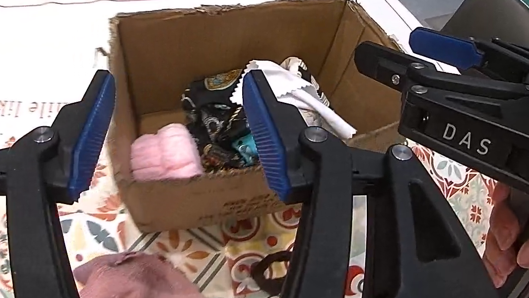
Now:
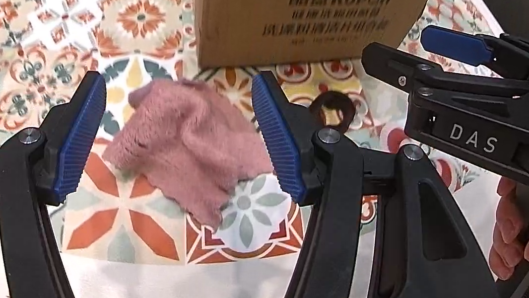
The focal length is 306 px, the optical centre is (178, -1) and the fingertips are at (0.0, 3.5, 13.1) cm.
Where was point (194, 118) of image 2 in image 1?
[133, 297]
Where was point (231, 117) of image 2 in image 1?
[174, 282]
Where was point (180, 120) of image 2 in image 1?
out of view
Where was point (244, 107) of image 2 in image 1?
[188, 268]
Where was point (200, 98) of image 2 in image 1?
[137, 282]
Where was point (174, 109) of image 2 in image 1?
[112, 296]
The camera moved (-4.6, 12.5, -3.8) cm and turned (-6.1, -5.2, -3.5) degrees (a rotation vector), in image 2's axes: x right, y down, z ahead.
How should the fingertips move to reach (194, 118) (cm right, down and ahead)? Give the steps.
In image 1: (133, 297)
Lens distortion: too large to triangulate
Estimated depth: about 21.5 cm
Right of the camera: about 1.2 cm
Down from the camera: about 8.9 cm
Offset = (right, down, depth) - fingertips = (1.2, 8.9, 21.5) - (0.0, 3.5, 13.1) = (1.2, 5.4, 8.4) cm
If I closed now, would that point be between the fingertips? no
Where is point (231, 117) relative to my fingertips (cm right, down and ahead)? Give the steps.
In image 1: (174, 282)
Lens distortion: too large to triangulate
Estimated depth: about 24.4 cm
Right of the camera: about 4.5 cm
Down from the camera: about 10.1 cm
Offset = (right, down, depth) - fingertips = (4.5, 10.1, 24.4) - (0.0, 3.5, 13.1) = (4.5, 6.6, 11.3) cm
If I closed now, would that point be between the fingertips? no
